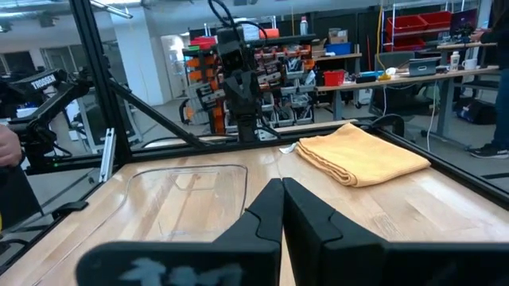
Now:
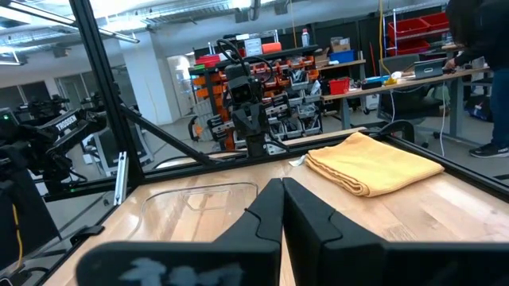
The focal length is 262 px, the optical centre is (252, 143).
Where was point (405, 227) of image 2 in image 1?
[389, 217]
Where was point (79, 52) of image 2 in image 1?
[67, 23]
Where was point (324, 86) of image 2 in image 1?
[319, 77]
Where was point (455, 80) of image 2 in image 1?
[446, 80]
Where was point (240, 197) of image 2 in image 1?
[229, 180]
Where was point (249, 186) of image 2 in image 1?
[238, 168]
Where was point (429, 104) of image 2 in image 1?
[420, 102]
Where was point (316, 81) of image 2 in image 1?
[311, 71]
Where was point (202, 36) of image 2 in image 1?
[198, 17]
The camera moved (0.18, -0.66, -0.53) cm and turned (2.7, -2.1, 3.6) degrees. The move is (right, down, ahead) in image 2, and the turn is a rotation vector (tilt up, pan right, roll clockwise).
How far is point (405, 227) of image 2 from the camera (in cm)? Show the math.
Same point in image 1: (389, 217)
Lens distortion: small
Corrected for the turn = (389, 217) rotated by (-2.7, 2.1, -3.6) degrees = (408, 223)
Shift in y = 223 - 227 = -4 px, too small to triangulate
Depth by eye: about 34.5 cm
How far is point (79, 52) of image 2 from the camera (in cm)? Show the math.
Same point in image 1: (67, 23)
Lens distortion: small
Corrected for the turn = (67, 23) rotated by (-2.7, 2.1, -3.6) degrees = (78, 51)
Shift in x = 78 - 79 = -1 px, too small to triangulate
Depth by eye: about 341.3 cm
